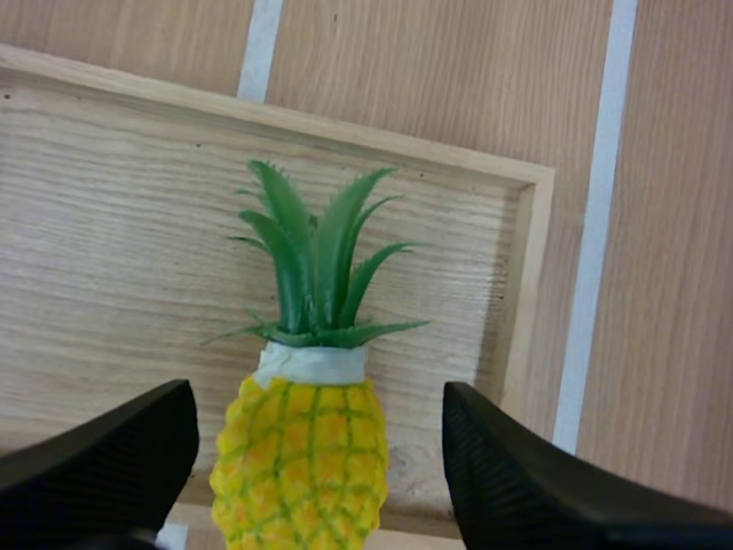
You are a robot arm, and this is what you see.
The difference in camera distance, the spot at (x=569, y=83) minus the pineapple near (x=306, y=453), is 3.1 inches.
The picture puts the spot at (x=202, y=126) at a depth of 7.0 inches.
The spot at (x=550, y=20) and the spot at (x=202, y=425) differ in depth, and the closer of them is the spot at (x=202, y=425).
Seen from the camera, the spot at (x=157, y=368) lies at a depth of 6.9 inches.
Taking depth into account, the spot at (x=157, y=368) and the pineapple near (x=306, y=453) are 3.3 inches apart.
